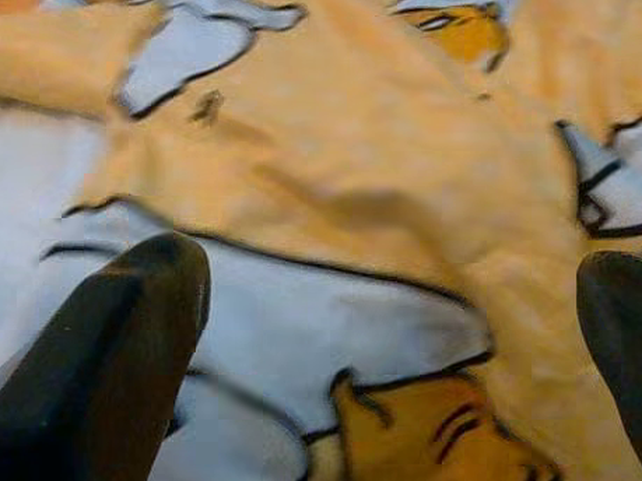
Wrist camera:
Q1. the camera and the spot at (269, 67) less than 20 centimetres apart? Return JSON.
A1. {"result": false}

